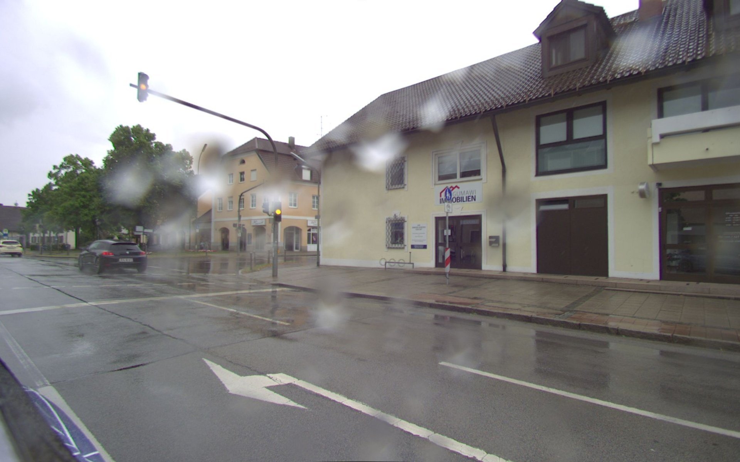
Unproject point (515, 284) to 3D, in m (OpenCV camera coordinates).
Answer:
(4.79, 1.69, 12.20)

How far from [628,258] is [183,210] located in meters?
41.2

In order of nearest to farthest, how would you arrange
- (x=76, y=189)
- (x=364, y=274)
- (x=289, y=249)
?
(x=364, y=274), (x=289, y=249), (x=76, y=189)

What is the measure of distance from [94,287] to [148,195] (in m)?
37.4

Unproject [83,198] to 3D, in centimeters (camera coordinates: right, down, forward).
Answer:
(-3816, -414, 5230)

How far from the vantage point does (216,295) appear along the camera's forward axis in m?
10.5

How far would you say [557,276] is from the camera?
12.6 metres

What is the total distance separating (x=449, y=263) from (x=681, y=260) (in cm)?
747

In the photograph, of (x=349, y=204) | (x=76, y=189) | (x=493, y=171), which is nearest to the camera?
(x=493, y=171)

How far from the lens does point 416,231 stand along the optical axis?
1705 centimetres

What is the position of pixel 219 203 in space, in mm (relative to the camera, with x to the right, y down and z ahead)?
(-18301, -3222, 48660)

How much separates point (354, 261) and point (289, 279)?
4994 millimetres

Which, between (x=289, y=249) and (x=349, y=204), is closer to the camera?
(x=349, y=204)

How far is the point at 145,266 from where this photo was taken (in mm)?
15839

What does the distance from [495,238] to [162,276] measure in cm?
1312

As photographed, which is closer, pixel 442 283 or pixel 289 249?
pixel 442 283

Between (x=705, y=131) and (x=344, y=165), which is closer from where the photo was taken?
(x=705, y=131)

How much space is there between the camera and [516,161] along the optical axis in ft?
46.2

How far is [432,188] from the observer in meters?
16.6

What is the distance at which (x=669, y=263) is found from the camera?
11.0 m

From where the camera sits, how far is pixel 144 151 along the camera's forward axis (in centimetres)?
4039

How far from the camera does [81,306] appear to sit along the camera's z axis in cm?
830

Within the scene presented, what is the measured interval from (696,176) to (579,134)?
345 cm
